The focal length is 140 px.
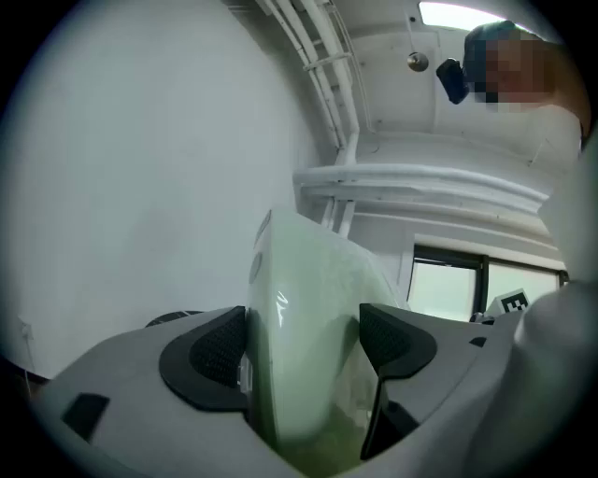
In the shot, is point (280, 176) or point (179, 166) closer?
point (179, 166)

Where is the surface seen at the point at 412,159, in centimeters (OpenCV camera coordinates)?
(115.7, -83.0, 112.5)

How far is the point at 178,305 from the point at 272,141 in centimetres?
125.3

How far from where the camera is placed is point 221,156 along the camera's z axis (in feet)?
2.199

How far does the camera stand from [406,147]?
1.187 metres

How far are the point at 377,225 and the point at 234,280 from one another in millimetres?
1305

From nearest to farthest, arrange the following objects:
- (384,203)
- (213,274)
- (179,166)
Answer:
(179,166) → (213,274) → (384,203)

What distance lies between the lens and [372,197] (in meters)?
1.070

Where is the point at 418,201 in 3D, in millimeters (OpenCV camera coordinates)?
(931, -300, 916)

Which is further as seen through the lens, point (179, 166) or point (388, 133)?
point (388, 133)

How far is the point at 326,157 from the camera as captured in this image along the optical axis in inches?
68.11

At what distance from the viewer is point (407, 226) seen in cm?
111.5

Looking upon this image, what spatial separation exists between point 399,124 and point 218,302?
2510mm

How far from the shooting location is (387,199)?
40.73 inches

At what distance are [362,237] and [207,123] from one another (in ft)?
4.691

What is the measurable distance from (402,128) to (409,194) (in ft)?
3.646

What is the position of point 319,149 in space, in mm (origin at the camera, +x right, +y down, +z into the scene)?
(216, -1081, 1538)

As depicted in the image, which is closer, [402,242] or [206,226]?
[206,226]

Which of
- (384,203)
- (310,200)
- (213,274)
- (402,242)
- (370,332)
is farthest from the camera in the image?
(310,200)

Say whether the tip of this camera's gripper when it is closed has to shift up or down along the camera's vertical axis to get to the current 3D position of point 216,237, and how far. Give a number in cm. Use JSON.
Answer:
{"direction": "up", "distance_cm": 6.0}

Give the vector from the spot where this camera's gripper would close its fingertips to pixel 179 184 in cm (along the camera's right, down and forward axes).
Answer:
(-59.1, -31.5, 41.9)

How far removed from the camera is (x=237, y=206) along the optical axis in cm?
84.4

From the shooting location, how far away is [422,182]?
749 mm

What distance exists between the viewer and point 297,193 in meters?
1.346

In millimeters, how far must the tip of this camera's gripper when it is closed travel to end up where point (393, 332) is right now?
67

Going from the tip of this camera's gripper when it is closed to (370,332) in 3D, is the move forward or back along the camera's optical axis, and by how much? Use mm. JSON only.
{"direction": "back", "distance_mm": 34}

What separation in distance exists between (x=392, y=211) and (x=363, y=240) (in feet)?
1.383
